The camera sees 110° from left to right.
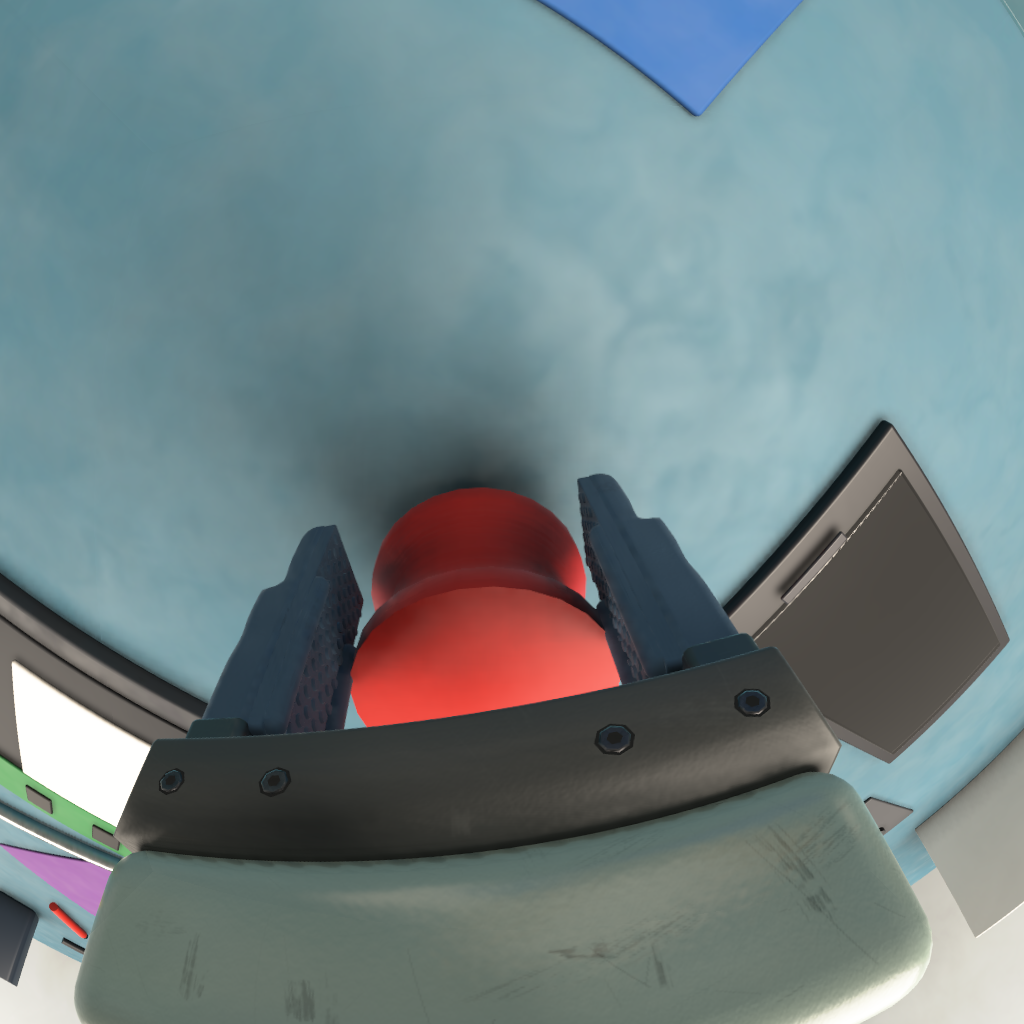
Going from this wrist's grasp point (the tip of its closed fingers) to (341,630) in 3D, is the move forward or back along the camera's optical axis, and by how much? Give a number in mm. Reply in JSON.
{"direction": "back", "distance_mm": 22}

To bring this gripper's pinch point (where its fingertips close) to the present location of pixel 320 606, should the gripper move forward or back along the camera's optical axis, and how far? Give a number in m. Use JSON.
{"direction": "back", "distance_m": 0.038}

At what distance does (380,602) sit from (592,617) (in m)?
0.071

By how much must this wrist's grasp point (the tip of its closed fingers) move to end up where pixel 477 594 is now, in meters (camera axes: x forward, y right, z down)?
(-0.037, 0.006, 0.009)

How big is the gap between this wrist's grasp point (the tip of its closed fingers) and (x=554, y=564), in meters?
0.027

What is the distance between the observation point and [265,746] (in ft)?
0.207

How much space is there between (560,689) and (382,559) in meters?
0.066

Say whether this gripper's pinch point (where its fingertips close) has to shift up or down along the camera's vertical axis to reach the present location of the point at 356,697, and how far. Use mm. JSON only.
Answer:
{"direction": "down", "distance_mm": 39}

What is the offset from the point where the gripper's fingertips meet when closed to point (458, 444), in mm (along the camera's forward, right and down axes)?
(26, -4, -32)

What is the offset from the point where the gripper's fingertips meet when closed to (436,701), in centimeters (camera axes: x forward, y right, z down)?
(-2.3, -0.6, 4.0)

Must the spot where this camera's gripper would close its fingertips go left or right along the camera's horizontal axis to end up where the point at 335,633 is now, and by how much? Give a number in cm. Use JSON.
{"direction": "left", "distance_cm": 3.0}

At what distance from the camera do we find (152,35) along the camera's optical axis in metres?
0.097

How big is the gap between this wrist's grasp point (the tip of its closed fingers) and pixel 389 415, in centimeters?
5.2

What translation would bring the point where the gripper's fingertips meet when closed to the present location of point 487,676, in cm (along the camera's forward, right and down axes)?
(-2.5, 0.8, 3.2)

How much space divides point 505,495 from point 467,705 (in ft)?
0.204

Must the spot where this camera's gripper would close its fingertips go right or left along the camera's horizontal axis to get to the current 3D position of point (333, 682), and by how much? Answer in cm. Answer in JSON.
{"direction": "left", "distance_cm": 2.9}

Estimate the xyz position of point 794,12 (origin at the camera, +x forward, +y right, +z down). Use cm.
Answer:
(11.1, 10.2, -18.0)

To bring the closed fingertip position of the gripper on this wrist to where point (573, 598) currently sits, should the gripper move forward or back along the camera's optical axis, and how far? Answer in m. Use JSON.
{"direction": "back", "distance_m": 0.029}

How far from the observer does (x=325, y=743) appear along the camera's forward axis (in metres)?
0.063

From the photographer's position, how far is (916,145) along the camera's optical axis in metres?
0.133
